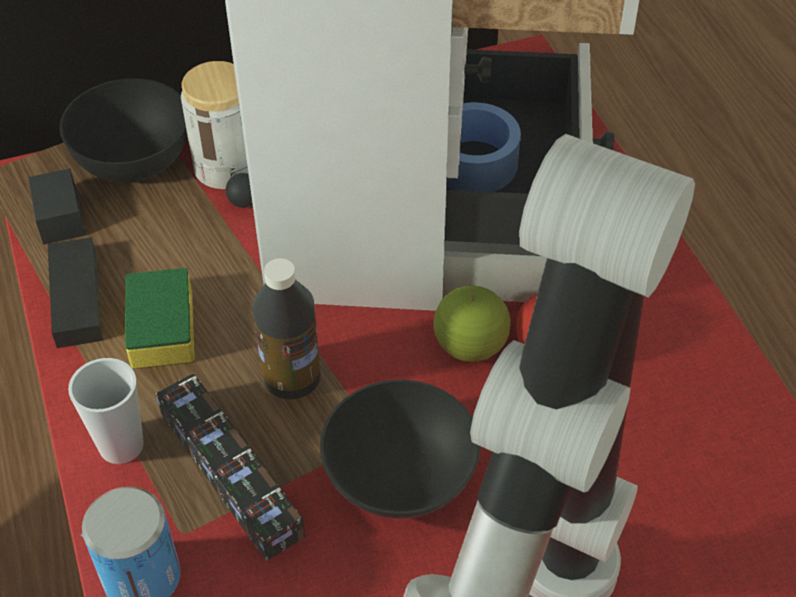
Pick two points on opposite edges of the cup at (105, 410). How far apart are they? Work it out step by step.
Physical span ≈ 5.7 cm
Endpoints: (80, 414), (138, 407)
Span in pixels = √((138 - 80)² + (414 - 407)²) = 58 px
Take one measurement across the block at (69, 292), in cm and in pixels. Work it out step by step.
Physical span ≈ 5.4 cm
Endpoints: (50, 294), (99, 290)
Span in pixels = √((99 - 50)² + (294 - 290)²) = 49 px
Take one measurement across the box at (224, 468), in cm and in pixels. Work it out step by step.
Physical span ≈ 5.2 cm
Endpoints: (209, 480), (251, 450)
Span in pixels = √((251 - 209)² + (480 - 450)²) = 52 px
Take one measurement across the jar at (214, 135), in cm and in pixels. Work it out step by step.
Physical span ≈ 15.4 cm
Endpoints: (205, 63), (222, 188)
Span in pixels = √((222 - 205)² + (188 - 63)²) = 126 px
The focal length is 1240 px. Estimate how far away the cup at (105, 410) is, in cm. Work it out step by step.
Depth = focal length · physical span / span in pixels = 1240 · 5.7 / 58 = 121.9 cm
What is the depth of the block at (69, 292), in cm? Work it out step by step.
Depth = focal length · physical span / span in pixels = 1240 · 5.4 / 49 = 136.7 cm
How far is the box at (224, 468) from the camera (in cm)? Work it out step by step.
Depth = focal length · physical span / span in pixels = 1240 · 5.2 / 52 = 124.0 cm
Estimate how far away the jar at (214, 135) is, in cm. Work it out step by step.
Depth = focal length · physical span / span in pixels = 1240 · 15.4 / 126 = 151.6 cm
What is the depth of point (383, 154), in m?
1.240
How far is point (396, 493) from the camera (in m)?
1.257
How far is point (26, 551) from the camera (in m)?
2.219
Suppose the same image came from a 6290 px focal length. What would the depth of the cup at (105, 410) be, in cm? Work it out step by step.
Depth = focal length · physical span / span in pixels = 6290 · 5.7 / 58 = 618.2 cm
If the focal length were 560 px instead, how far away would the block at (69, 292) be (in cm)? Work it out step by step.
Depth = focal length · physical span / span in pixels = 560 · 5.4 / 49 = 61.7 cm
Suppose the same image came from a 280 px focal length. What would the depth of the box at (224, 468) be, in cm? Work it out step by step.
Depth = focal length · physical span / span in pixels = 280 · 5.2 / 52 = 28.0 cm
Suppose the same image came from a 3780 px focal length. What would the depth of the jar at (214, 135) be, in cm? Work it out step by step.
Depth = focal length · physical span / span in pixels = 3780 · 15.4 / 126 = 462.0 cm
